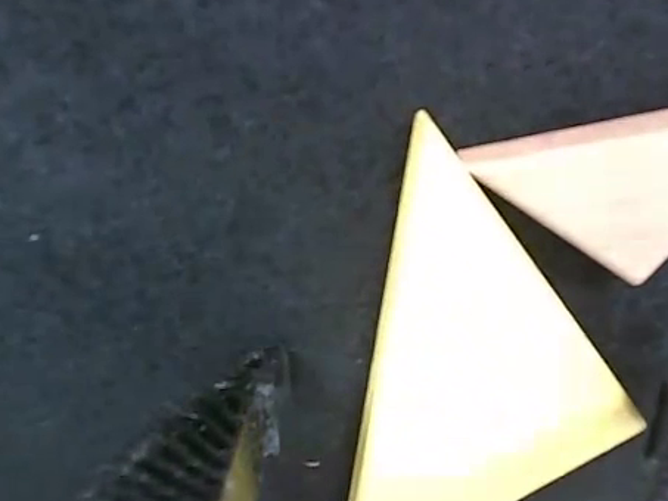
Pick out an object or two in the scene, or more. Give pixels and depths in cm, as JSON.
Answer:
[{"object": "pale wood-coloured triangle", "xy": [630, 183], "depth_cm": 9.7}, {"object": "yellow triangle", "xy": [468, 376], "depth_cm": 11.2}]

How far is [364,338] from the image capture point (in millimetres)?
115

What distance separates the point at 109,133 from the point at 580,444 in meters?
0.095

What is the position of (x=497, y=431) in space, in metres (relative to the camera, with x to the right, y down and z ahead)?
(0.029, 0.032, 0.117)

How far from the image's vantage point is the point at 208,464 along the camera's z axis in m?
0.094

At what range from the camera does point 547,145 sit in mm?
96

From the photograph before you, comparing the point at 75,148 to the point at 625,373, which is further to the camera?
the point at 625,373

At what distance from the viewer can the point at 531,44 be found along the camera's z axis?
0.096m

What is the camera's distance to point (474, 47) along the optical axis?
0.315 ft

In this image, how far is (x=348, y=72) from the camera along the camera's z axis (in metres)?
0.096

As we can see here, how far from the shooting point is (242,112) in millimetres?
97

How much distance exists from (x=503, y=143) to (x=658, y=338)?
0.167 feet

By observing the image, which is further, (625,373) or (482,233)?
(625,373)

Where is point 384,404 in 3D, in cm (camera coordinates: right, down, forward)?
(0.9, 2.6, 11.3)

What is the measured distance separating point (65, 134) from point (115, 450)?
0.058 m

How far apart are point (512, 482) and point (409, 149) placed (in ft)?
0.217

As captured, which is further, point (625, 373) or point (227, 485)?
point (625, 373)

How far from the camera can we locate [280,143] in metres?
0.099
